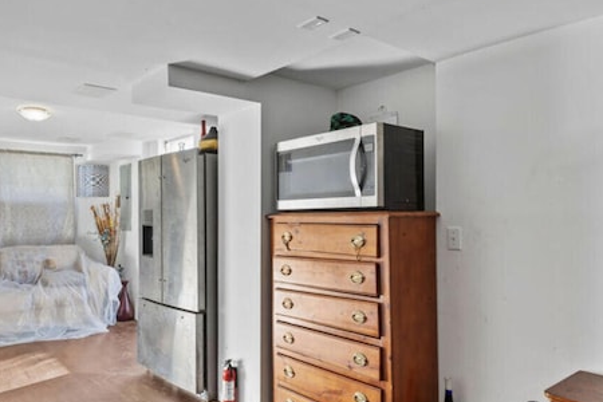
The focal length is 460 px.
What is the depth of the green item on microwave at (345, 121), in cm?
265.2
